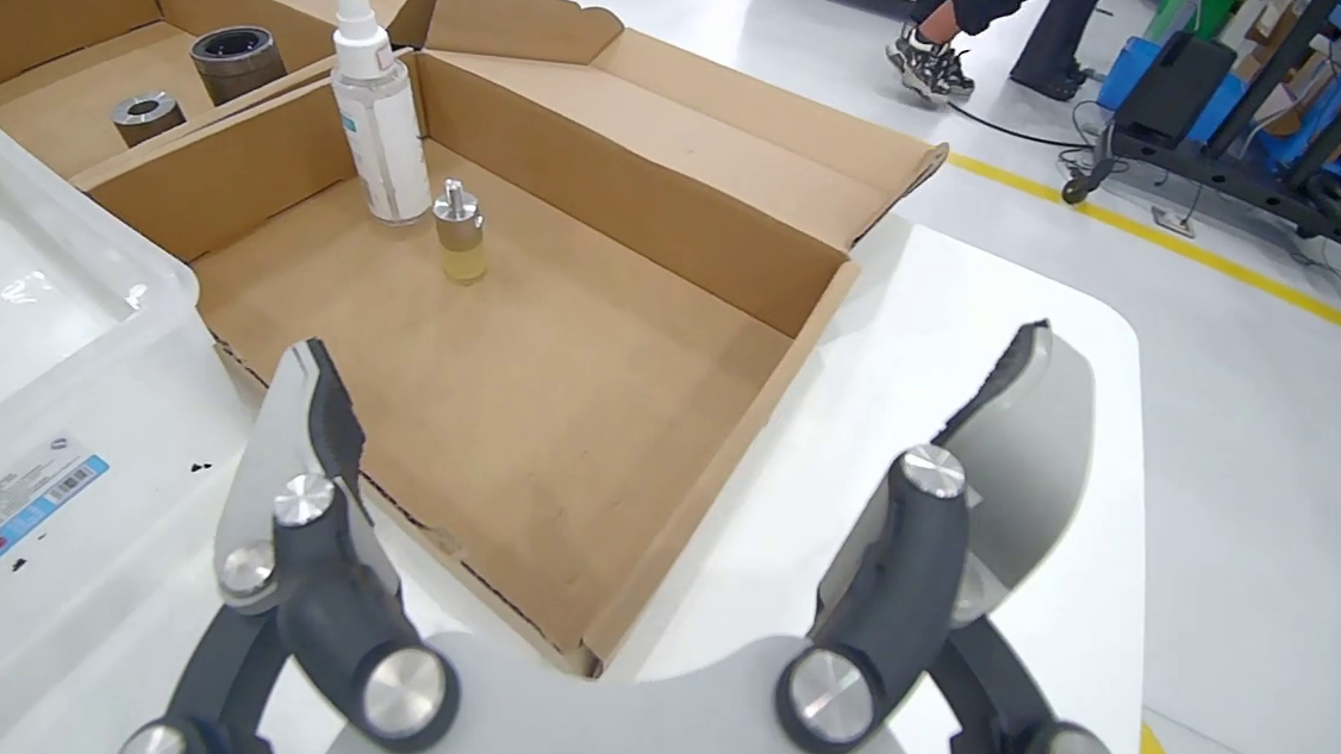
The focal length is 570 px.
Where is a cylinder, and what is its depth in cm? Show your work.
Position in the image: (237, 57)
Opposite edges: (198, 75), (274, 42)
Apparent span = √((274 − 198)² + (75 − 42)²) = 83 px
Physical span ≈ 5.2 cm
Depth = focal length × physical span / apparent span = 570 × 5.2 / 83 = 35.7 cm
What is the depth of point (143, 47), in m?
0.491
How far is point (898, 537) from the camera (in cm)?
7.6
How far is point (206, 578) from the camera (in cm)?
22.7
